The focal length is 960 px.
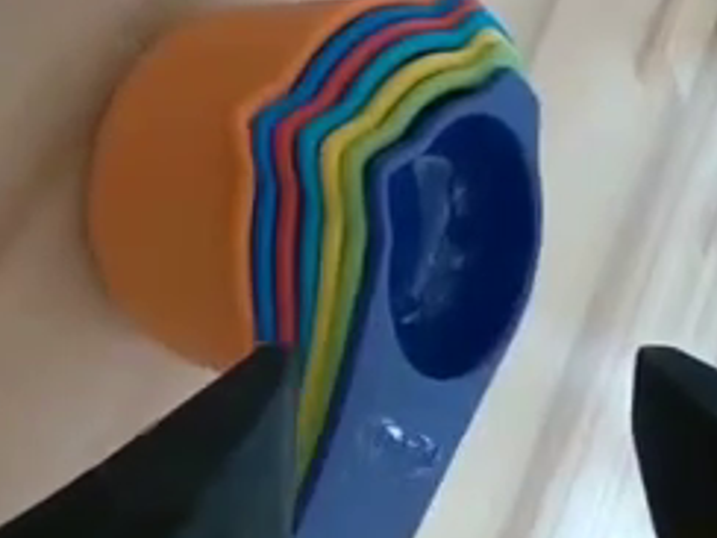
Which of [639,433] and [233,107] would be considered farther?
[233,107]

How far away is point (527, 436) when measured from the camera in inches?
14.82

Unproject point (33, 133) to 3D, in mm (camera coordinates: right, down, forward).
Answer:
(-62, -26, 183)

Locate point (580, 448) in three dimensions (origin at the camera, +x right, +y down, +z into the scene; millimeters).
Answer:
(97, 78, 421)

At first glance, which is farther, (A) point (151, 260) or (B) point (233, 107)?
(A) point (151, 260)

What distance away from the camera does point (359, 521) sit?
16.6 cm

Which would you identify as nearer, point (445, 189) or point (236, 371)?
point (236, 371)

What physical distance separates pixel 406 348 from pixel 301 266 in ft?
0.091

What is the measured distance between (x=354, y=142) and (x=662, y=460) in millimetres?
76

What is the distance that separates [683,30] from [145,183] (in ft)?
1.108

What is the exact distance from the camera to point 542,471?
1.284 feet

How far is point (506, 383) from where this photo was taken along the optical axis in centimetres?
35.5

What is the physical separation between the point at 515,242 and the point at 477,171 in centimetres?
1.8

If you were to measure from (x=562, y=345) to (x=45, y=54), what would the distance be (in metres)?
0.260

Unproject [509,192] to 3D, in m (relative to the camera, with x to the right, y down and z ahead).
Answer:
(0.030, -0.015, 0.190)

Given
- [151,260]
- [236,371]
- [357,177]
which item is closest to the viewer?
[236,371]

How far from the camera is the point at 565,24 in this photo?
1.131 feet

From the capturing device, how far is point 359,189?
0.154 meters

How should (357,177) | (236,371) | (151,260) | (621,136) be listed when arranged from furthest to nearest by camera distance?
1. (621,136)
2. (151,260)
3. (357,177)
4. (236,371)

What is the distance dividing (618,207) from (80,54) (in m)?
0.280

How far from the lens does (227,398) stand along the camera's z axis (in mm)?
91

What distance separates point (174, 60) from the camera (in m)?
0.184

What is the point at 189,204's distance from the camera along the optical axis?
6.56 inches
